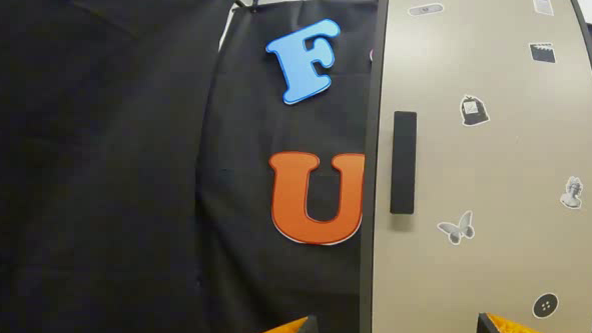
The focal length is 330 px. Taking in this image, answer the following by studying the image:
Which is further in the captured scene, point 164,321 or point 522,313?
point 164,321

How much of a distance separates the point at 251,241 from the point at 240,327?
13.06 inches

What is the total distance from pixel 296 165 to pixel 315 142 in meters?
0.094

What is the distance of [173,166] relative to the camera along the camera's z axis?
2.974 feet

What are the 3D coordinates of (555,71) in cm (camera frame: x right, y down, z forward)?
(38.2, -18.0, 35.4)

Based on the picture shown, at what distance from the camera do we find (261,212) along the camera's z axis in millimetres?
935

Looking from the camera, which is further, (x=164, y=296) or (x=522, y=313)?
(x=164, y=296)

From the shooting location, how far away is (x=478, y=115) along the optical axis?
1.253 feet

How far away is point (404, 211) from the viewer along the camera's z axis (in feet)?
1.260

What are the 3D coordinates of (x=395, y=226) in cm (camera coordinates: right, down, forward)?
(12.5, 8.9, 39.1)

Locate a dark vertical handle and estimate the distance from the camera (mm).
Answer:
(403, 162), 395 mm

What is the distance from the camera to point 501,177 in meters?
0.359

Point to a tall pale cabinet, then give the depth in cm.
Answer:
(486, 196), 36.2 cm

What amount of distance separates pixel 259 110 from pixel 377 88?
24.90 inches

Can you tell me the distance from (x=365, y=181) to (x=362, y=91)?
0.611 meters

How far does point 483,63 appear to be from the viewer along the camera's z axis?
0.392 m

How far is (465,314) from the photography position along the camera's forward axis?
1.128ft

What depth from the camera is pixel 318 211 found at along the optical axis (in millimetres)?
878

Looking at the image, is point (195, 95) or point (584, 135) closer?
point (584, 135)
